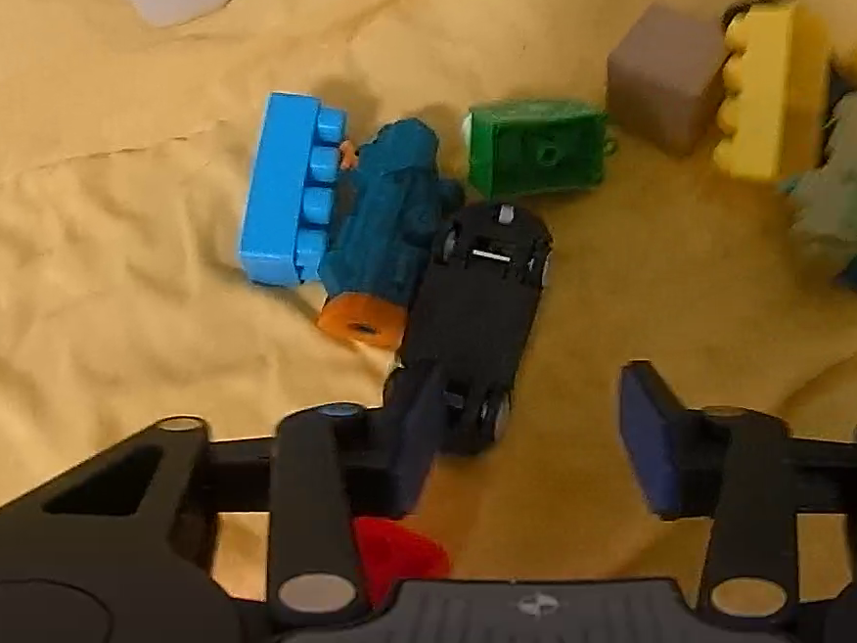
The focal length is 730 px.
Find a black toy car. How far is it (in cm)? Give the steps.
Position in the image: (484, 275)
Edge pixels: (411, 307), (526, 341)
Size in pixels = sqrt((526 - 411)^2 + (341 - 307)^2) = 120 px
Real size: about 2.9 cm
Depth = focal length * real size / size in pixels = 730 * 2.9 / 120 = 17.6 cm
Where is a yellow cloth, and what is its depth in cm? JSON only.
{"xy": [1, 177], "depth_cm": 21.0}
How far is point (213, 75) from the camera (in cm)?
23.1
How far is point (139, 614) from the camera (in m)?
0.052
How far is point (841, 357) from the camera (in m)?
0.176
